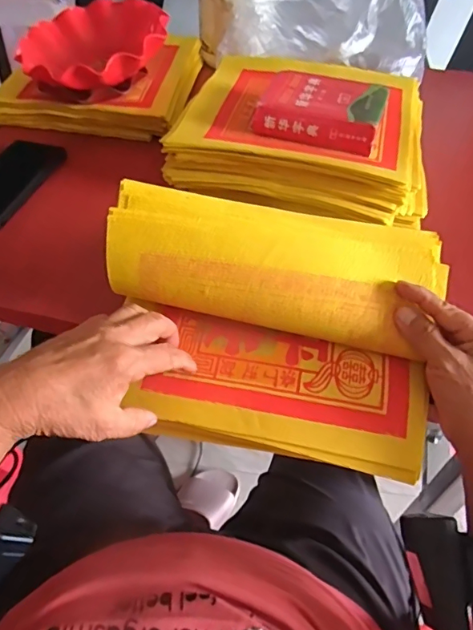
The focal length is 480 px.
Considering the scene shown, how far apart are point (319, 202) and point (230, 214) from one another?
0.19 m

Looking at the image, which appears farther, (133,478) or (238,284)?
(133,478)

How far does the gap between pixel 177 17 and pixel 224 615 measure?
75.40 inches

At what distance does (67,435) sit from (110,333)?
72mm

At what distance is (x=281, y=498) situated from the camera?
1.686 ft

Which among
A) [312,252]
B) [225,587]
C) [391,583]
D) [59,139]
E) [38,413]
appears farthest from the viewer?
[59,139]

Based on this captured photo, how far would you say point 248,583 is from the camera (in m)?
0.33

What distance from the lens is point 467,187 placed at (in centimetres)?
62.2

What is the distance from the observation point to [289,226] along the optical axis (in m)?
0.38

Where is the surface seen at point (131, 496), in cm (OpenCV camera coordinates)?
(-10.7, 18.4, 48.5)

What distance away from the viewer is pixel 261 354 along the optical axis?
395 mm

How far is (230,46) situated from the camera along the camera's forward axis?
2.216ft

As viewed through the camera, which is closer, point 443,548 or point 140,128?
point 443,548

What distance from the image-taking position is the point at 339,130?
506 millimetres

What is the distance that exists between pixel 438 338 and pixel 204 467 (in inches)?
27.21

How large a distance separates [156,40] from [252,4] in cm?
15.6

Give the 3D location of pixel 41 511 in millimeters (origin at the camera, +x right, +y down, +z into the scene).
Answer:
(-178, 179, 435)

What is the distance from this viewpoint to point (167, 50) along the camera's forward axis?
759 millimetres

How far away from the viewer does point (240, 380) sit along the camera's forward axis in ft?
1.27

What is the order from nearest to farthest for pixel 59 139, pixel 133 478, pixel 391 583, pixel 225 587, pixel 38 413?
1. pixel 38 413
2. pixel 225 587
3. pixel 391 583
4. pixel 133 478
5. pixel 59 139

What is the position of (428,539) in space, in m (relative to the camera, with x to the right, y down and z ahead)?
(0.129, 0.151, 0.321)

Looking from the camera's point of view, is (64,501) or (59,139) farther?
(59,139)

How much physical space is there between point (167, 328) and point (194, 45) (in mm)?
608
